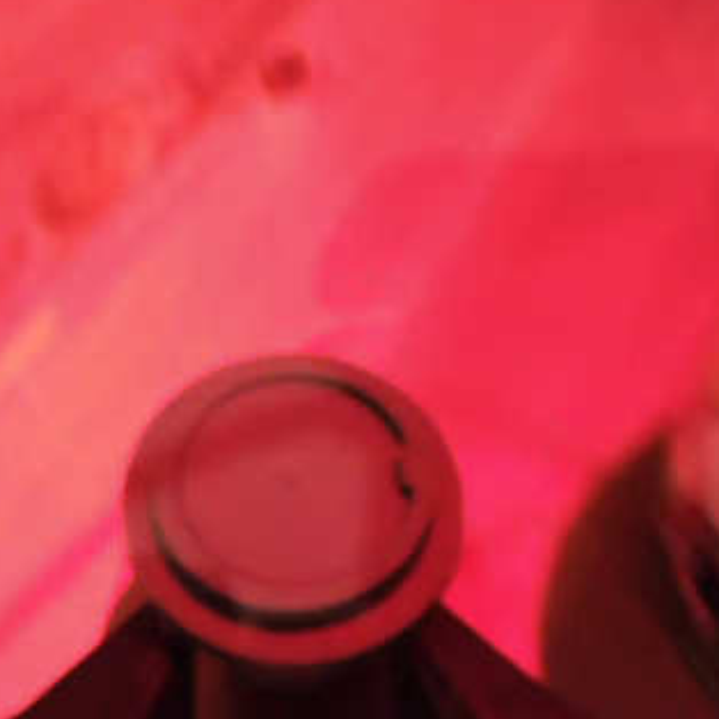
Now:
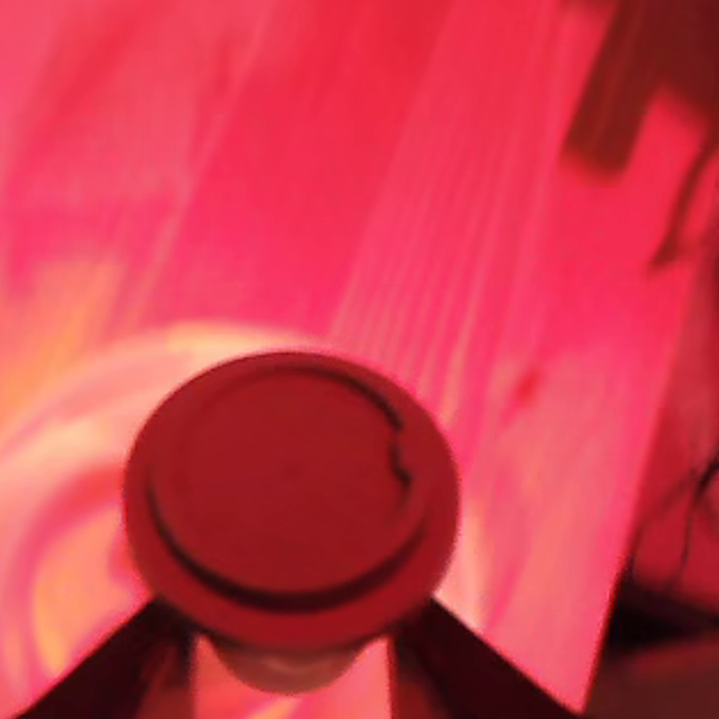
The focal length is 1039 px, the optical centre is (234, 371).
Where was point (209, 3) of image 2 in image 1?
out of view
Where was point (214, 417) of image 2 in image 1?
moved
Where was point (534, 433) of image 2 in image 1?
out of view
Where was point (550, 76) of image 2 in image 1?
out of view
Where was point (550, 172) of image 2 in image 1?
out of view
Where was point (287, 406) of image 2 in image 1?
moved
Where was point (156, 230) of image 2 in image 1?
out of view
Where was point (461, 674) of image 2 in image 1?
on the gripper
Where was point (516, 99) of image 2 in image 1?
out of view
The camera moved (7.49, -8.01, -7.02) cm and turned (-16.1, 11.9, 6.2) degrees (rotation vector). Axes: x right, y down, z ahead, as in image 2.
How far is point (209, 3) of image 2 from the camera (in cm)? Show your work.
Same point in image 1: out of view, so can't triangulate
Estimated depth: about 28.3 cm
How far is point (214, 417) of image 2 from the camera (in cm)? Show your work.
Same point in image 1: it moved, so can't triangulate
Estimated depth: about 9.9 cm
